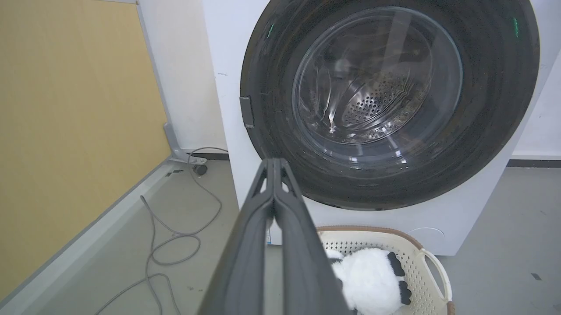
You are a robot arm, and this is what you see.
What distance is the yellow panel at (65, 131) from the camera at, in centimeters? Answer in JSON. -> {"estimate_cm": 63.0}
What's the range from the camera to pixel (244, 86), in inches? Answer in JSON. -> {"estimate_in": 15.5}
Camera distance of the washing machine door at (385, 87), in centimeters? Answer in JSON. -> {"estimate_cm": 43.4}
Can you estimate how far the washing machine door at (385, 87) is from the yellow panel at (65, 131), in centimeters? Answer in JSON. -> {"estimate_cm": 89.5}
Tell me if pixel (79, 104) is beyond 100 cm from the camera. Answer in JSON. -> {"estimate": false}
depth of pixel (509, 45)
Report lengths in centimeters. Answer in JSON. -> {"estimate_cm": 30.3}
